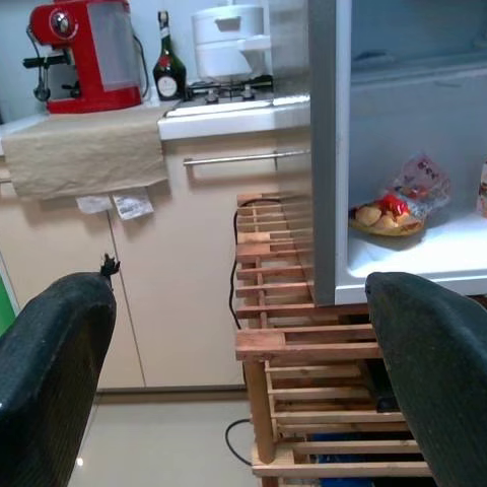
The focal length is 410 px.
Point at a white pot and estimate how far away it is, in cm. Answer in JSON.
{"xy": [230, 36], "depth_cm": 98.0}
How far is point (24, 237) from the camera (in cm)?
92.1
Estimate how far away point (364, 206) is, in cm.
50.3
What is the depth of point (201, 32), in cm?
101.2
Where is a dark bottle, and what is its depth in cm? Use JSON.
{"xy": [168, 71], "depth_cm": 115.4}
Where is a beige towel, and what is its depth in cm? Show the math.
Location: (83, 152)
Edges: (6, 162), (162, 145)
Span in the image = √((162 - 6)² + (162 - 145)²) = 157 px
Real span ≈ 31.9 cm
Distance from the camera = focal length · real span / span in the image = 410 · 31.9 / 157 = 83.3 cm
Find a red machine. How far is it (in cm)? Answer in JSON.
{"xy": [83, 57], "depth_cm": 105.4}
